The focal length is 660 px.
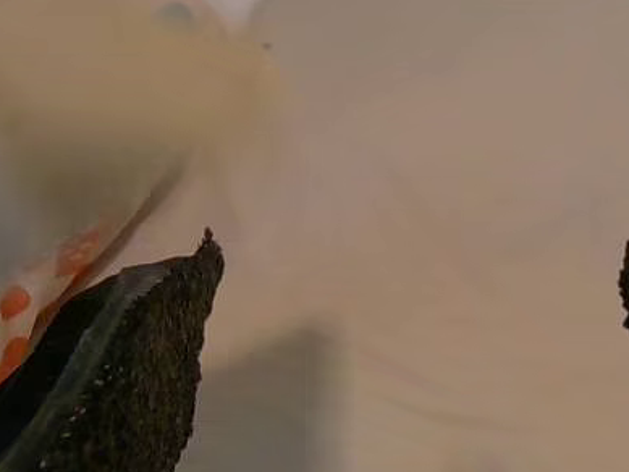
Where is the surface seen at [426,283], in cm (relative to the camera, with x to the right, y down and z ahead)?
(7.0, 3.0, 41.3)

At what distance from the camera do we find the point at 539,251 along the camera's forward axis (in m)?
0.408

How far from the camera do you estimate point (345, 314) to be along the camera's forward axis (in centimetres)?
41.3

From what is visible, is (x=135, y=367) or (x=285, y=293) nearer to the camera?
(x=135, y=367)

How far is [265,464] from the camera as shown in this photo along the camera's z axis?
355mm

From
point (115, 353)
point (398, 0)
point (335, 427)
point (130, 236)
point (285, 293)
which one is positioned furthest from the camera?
point (398, 0)

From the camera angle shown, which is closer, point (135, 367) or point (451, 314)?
point (135, 367)

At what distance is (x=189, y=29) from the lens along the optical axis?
56.9 centimetres

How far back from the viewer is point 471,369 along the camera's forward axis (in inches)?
14.23

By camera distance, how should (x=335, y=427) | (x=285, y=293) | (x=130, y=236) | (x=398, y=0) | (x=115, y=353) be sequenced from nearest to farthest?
(x=115, y=353), (x=335, y=427), (x=285, y=293), (x=130, y=236), (x=398, y=0)

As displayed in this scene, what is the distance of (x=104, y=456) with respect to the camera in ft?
0.227

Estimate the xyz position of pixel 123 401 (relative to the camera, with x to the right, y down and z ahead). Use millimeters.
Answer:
(-21, 18, 73)

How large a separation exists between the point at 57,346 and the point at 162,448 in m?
0.020

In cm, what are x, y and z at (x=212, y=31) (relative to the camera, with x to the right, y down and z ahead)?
(-9.1, -18.2, 58.8)

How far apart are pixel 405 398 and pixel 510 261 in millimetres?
115

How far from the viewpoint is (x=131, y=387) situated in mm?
75

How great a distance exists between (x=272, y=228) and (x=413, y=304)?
0.437ft

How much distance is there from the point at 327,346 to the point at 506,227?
0.143 meters

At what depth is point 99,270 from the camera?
515 mm

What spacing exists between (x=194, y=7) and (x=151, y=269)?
0.541 m

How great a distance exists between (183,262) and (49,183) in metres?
0.388

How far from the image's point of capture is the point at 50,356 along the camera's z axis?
7.2 centimetres

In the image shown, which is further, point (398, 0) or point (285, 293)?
point (398, 0)
